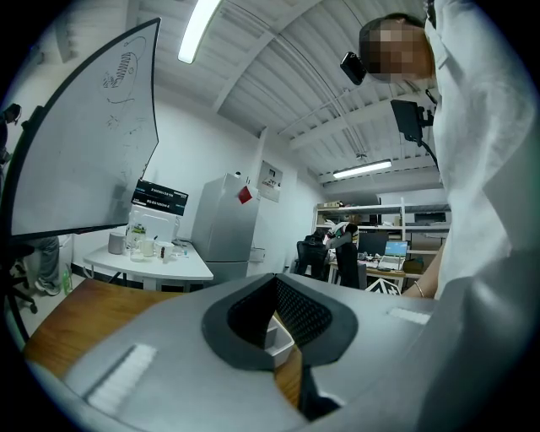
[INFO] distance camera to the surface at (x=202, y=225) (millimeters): 1214
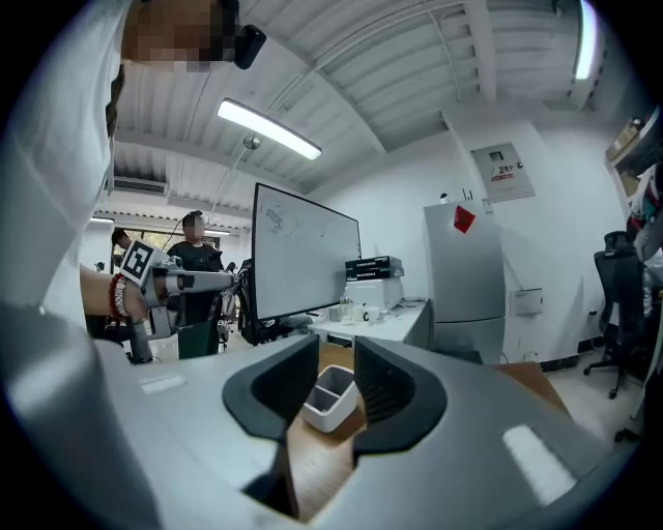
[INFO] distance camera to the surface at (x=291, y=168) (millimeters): 2406
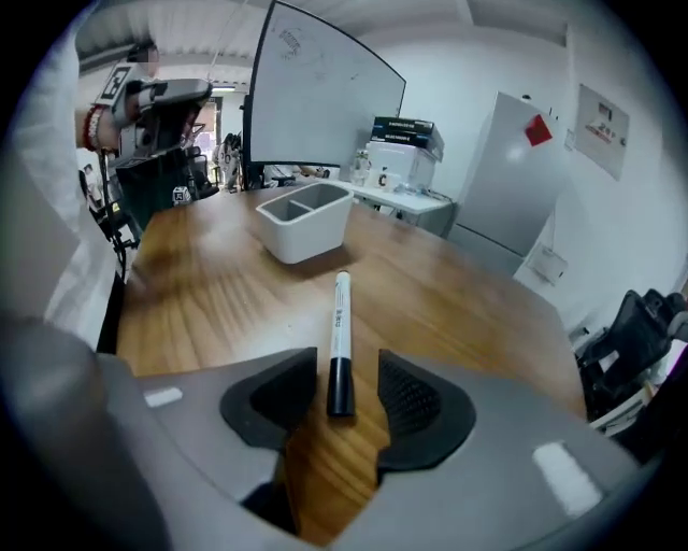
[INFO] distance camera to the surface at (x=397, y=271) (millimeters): 233
